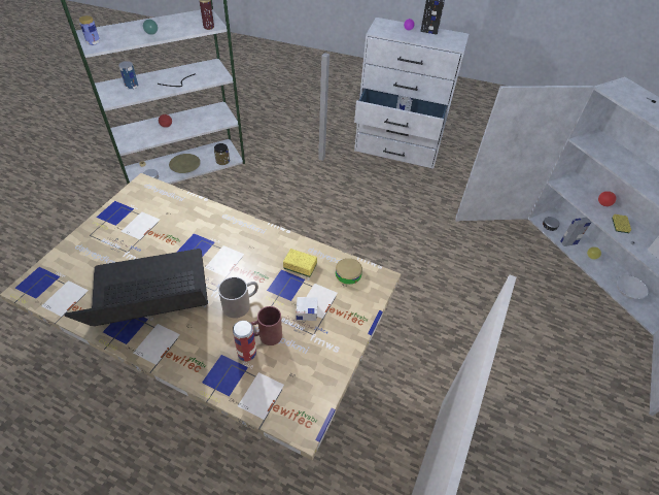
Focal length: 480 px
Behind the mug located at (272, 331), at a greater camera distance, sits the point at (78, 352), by 0.8 metres.
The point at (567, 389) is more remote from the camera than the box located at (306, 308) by 0.7 metres.
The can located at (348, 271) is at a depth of 1.5 metres.
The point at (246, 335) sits 1.2 metres from the camera.
